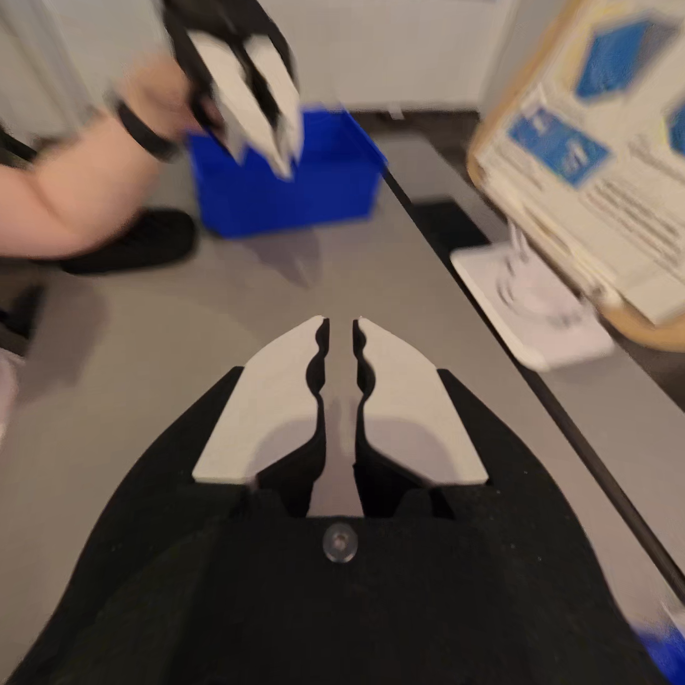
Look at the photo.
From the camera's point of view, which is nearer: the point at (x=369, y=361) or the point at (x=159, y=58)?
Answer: The point at (x=369, y=361) is closer.
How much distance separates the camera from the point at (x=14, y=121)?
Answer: The camera is 181.3 centimeters from the point at (x=14, y=121).
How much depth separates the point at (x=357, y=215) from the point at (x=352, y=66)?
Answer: 182.3 centimeters farther.
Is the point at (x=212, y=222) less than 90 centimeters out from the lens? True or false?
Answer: True.
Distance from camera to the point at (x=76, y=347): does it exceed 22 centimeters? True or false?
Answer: True.
